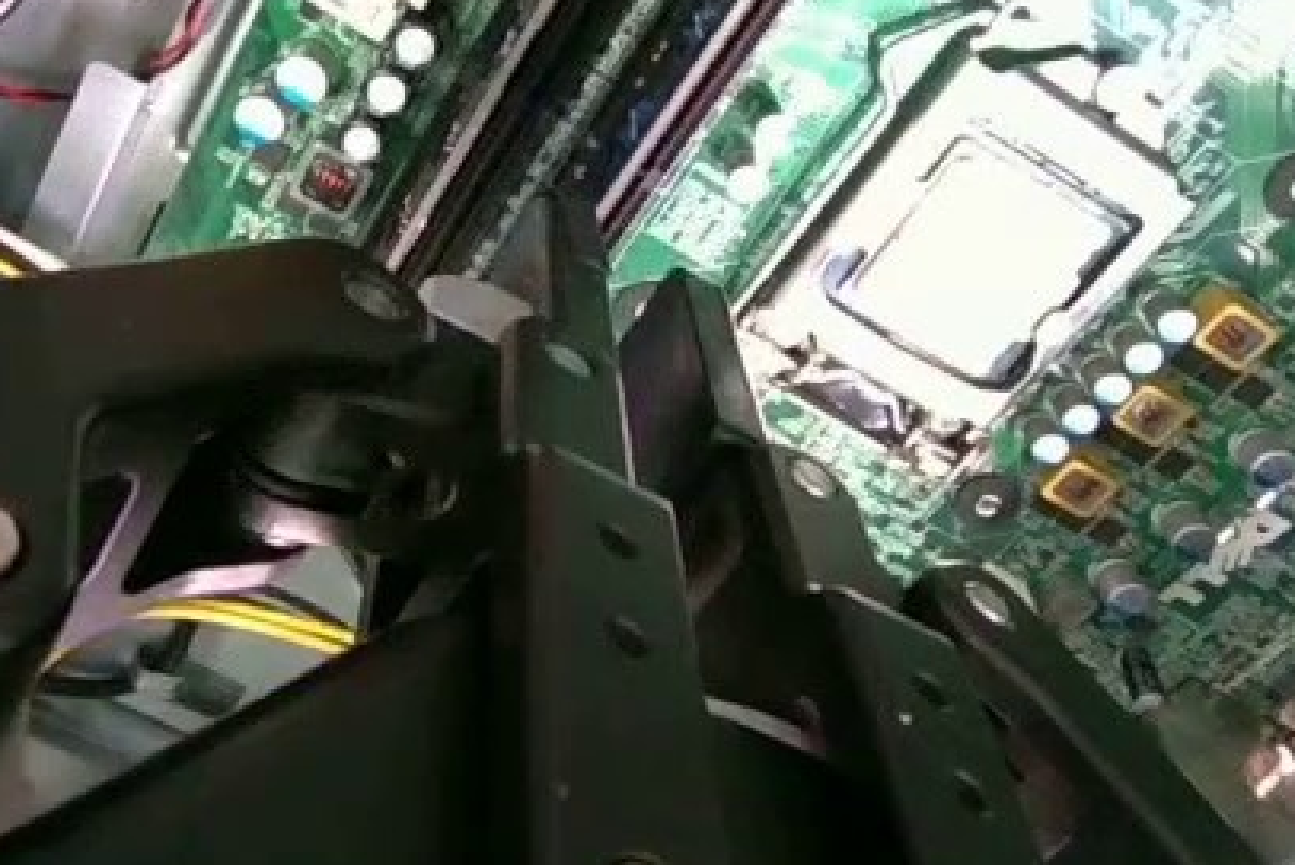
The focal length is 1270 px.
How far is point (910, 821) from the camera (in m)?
0.08
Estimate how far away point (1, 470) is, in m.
0.07
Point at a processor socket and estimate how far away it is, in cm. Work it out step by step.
Position in the image: (999, 215)
Opposite edges: (868, 382), (1083, 105)
Apparent size = sqrt((1083 - 868)**2 + (382 - 105)**2) = 351 px
True size ~ 5.6 cm
Depth = focal length * true size / apparent size = 1270 * 5.6 / 351 = 20.3 cm
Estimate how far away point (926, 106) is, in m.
0.19
